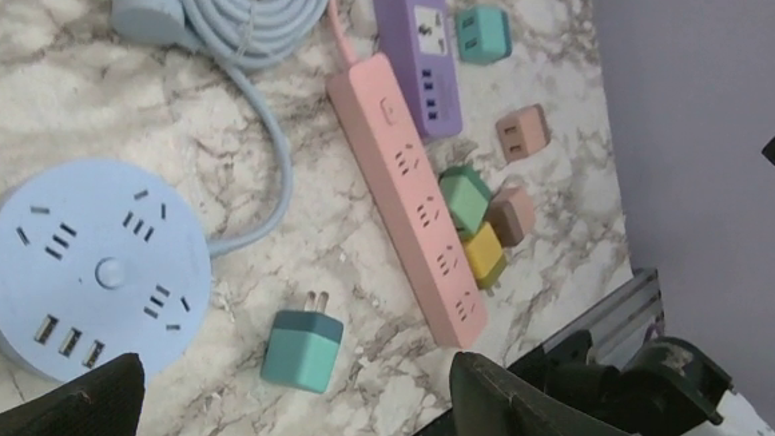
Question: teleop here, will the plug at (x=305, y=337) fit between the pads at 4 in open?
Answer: Yes

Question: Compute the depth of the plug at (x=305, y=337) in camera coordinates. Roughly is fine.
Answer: About 13 in

